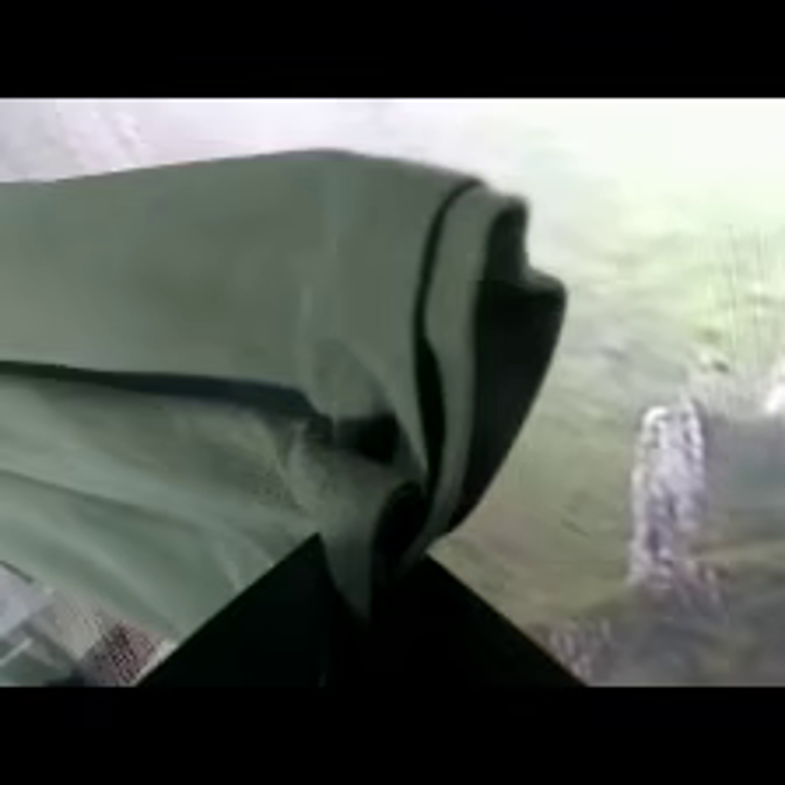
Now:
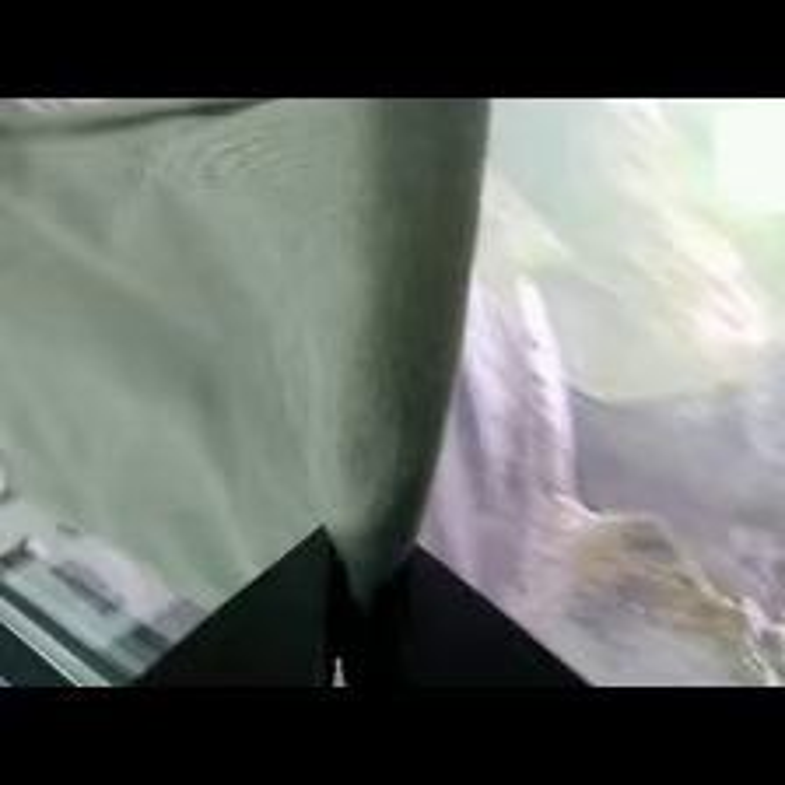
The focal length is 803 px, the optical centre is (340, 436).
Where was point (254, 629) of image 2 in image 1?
on the gripper
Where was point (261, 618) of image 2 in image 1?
on the gripper
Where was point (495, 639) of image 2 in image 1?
on the gripper
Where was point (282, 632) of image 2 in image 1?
on the gripper
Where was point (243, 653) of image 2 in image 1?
on the gripper
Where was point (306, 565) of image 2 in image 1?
on the gripper
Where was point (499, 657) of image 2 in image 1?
on the gripper
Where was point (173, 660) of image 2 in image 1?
on the gripper
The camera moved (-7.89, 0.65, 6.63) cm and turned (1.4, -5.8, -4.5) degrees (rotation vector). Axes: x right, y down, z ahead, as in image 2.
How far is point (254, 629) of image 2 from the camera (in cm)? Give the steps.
In image 1: it moves with the camera, so can't triangulate
Depth ≈ 11.3 cm
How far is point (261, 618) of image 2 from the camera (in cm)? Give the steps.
In image 1: it moves with the camera, so can't triangulate
Depth ≈ 11.6 cm
